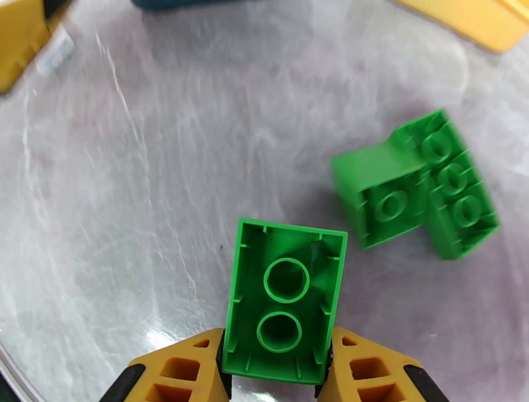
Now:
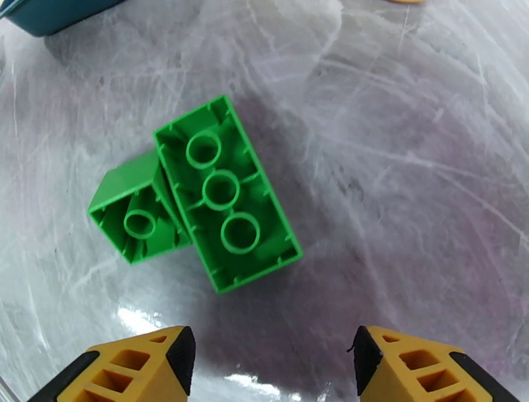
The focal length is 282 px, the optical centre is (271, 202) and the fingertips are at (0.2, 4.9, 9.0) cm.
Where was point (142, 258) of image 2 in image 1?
[380, 241]
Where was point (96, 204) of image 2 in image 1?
[364, 183]
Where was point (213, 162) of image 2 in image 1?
[447, 156]
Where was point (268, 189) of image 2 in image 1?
[480, 180]
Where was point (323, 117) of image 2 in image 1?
[473, 135]
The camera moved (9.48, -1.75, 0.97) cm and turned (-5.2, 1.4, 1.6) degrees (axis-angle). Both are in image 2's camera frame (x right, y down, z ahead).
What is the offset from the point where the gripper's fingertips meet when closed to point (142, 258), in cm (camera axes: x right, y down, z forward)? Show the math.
In image 1: (380, 241)
Lens distortion: too large to triangulate
Depth ≈ 10.3 cm
Right of the camera ≈ -5.2 cm
Down from the camera ≈ 2.2 cm
From the fingertips = (right, down, depth) - fingertips = (-5.2, 2.2, 10.3) - (0.2, 4.9, 9.0) = (-5.4, -2.7, 1.3) cm
Between the fingers? no
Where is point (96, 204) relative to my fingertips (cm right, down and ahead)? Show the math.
In image 1: (364, 183)
Lens distortion: too large to triangulate
Depth ≈ 8.5 cm
Right of the camera ≈ -6.3 cm
Down from the camera ≈ 0.1 cm
From the fingertips = (right, down, depth) - fingertips = (-6.3, 0.1, 8.5) - (0.2, 4.9, 9.0) = (-6.5, -4.8, -0.5) cm
Between the fingers? no
